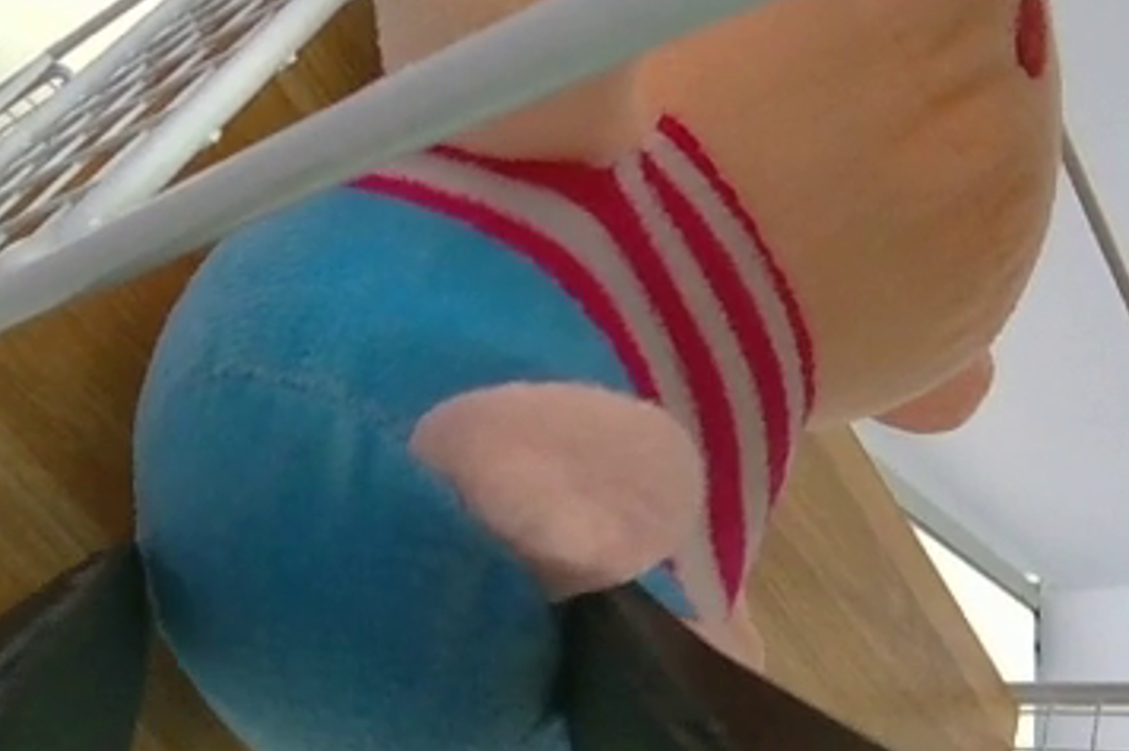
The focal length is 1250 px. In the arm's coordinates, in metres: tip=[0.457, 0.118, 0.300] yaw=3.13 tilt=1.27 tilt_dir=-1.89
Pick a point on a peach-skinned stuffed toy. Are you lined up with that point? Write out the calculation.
Peach-skinned stuffed toy: at (509, 375)
Spot straight below the gripper: (357, 572)
Offset right in the picture ≈ -0.010 m (as if seen from straight overhead; perspective puts the point's pixel right of the landing spot)
Offset up in the picture ≈ 0.016 m
Picture right, in the arm's axes = (cos(yaw), sin(yaw)) = (cos(3.13), sin(3.13)) = (-1.000, 0.012)
Picture up, in the arm's axes = (-sin(yaw), cos(yaw)) = (-0.012, -1.000)
Move = offset right * picture right + offset up * picture up = -0.010 * (-1.000, 0.012) + 0.016 * (-0.012, -1.000) = (0.010, -0.016) m
Goal = tip + move = (0.457, 0.118) + (0.010, -0.016) = (0.467, 0.102) m
Length of the move = sqrt(0.010^2 + (-0.016)^2) = 0.019 m
Lined up (within 0.02 m)? 0.019 < 0.02, so yes
